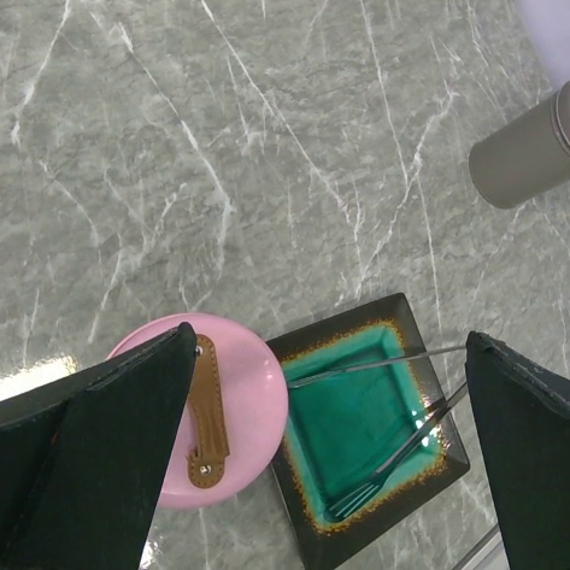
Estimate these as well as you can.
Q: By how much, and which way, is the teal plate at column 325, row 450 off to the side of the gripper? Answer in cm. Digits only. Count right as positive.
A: -1.6
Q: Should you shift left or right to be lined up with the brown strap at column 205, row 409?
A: left
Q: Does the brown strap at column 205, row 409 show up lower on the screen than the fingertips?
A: yes
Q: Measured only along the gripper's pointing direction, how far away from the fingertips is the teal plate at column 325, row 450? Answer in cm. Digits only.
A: 8.1
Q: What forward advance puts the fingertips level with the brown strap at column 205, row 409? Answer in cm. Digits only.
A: 2.6
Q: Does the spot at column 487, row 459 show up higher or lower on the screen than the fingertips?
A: lower
